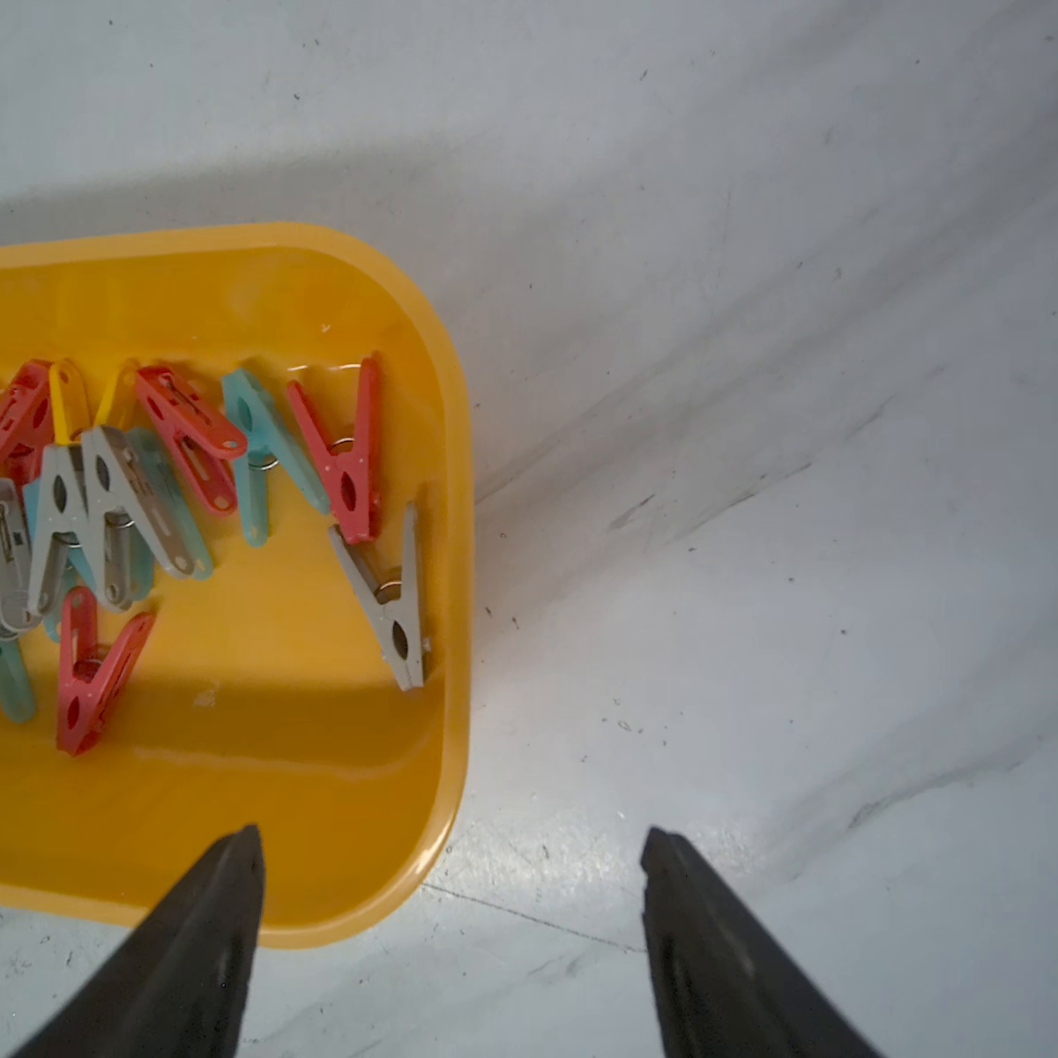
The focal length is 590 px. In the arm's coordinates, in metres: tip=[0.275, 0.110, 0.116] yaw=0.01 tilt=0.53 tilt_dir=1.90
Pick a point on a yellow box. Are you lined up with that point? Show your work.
Yellow box: pixel (264, 725)
Going straight down, the gripper lands at: (517, 706)
Offset right in the image ~ -0.090 m
Offset up in the image ~ -0.010 m
Image right, in the arm's axes = (cos(yaw), sin(yaw)) = (cos(0.01), sin(0.01)) = (1.000, 0.010)
Image up, in the arm's axes = (-sin(yaw), cos(yaw)) = (-0.010, 1.000)
Move = offset right * image right + offset up * image up = -0.090 * (1.000, 0.010) + (-0.010) * (-0.010, 1.000) = (-0.090, -0.011) m
Target = tip + move = (0.275, 0.110) + (-0.090, -0.011) = (0.185, 0.099) m
Distance to move = sqrt((-0.090)**2 + (-0.011)**2) = 0.091 m
Lined up (within 0.02 m)? 0.091 >= 0.02, so no
